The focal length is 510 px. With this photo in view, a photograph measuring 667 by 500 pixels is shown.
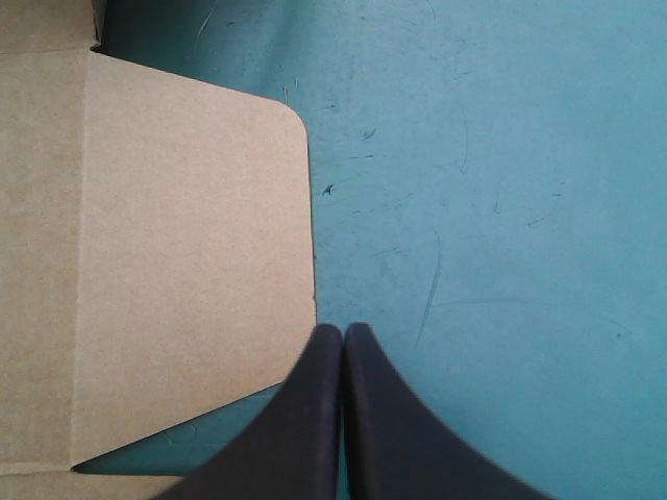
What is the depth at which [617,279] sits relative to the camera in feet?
0.715

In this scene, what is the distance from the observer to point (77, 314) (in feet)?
0.653

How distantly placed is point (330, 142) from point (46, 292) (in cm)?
13.3

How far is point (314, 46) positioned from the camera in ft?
0.826

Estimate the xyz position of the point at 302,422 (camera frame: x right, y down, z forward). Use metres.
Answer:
(-0.004, 0.030, 0.078)

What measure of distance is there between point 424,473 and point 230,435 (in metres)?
0.156

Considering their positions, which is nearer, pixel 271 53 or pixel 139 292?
pixel 139 292

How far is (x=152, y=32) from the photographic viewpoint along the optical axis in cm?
25.4

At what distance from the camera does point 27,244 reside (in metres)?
0.206

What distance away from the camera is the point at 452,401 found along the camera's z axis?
0.205 meters

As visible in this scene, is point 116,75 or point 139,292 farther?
point 116,75

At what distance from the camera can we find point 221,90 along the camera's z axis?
0.802ft

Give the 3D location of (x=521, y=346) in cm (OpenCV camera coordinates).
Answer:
(7.7, 4.9, 21.1)

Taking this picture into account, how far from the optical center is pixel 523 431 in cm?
20.2

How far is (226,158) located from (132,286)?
0.068 m

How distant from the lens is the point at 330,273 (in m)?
0.221

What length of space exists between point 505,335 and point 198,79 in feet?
0.593

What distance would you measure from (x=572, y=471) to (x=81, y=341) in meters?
0.193

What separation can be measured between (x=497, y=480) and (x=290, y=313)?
0.491ft

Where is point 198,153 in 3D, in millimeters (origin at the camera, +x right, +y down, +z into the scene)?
(-59, -32, 228)

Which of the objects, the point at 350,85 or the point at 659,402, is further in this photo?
the point at 350,85
